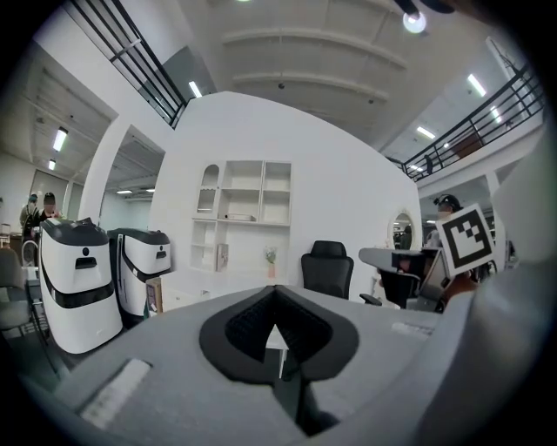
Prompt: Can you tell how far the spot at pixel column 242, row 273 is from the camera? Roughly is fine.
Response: Maybe 1.3m.

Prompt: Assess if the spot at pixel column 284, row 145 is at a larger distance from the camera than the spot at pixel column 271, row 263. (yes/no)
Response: yes

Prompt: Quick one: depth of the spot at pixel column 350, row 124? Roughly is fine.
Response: Around 4.1m.

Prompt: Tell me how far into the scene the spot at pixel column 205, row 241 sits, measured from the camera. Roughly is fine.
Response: Roughly 1.4m from the viewpoint.

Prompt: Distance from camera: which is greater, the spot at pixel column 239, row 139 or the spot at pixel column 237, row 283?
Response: The spot at pixel column 239, row 139 is deeper.

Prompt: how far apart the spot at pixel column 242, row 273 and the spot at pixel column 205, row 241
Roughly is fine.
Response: Around 0.6m.

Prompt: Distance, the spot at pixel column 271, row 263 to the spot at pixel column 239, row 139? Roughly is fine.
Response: I get 1.6m.

